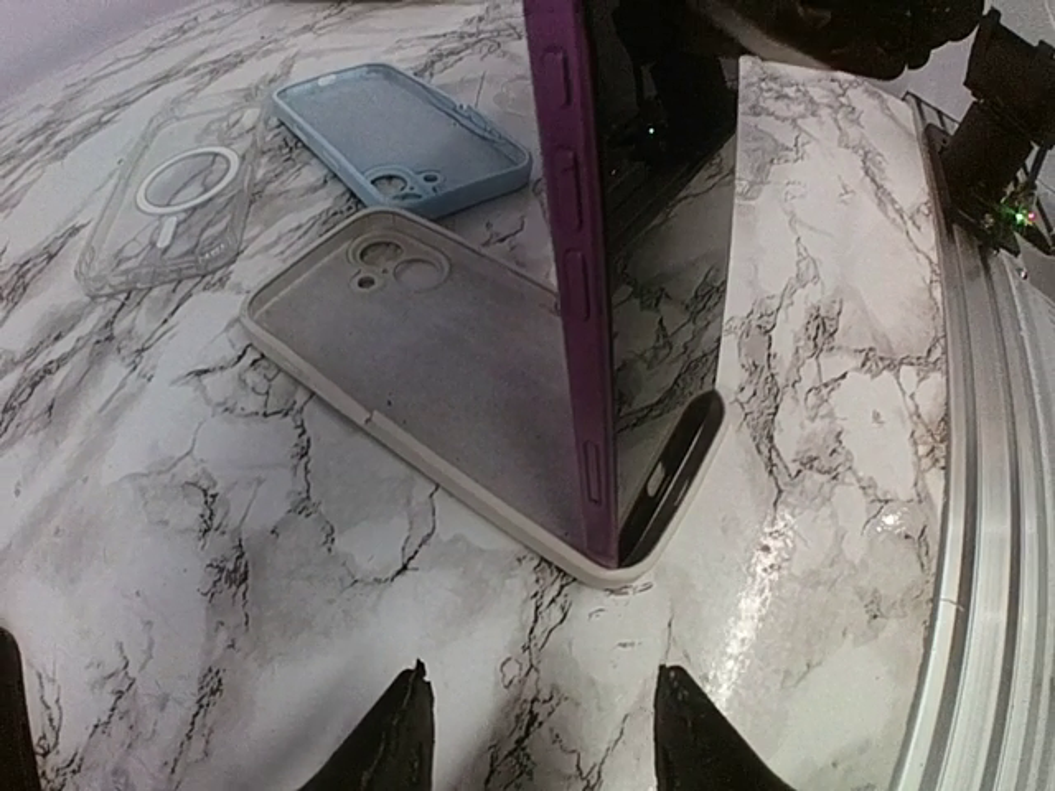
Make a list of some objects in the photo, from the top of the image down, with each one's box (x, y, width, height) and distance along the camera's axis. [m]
- blue phone case: [274, 64, 257, 155], 0.243 m
- clear phone case: [77, 92, 187, 203], 0.205 m
- white phone case: [242, 209, 432, 378], 0.173 m

